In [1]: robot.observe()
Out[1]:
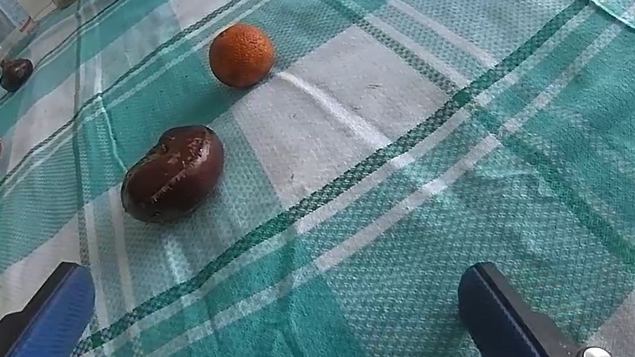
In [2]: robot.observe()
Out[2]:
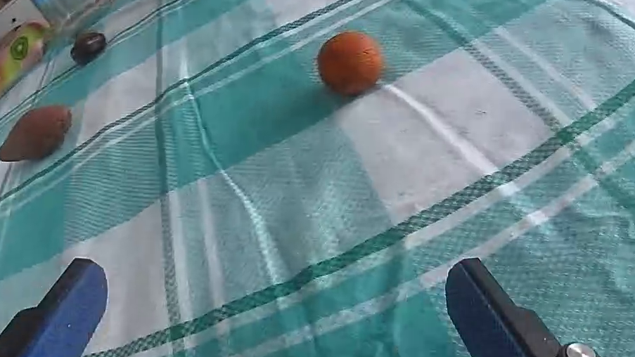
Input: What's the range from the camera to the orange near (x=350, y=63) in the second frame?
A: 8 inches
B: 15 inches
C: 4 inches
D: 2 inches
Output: A
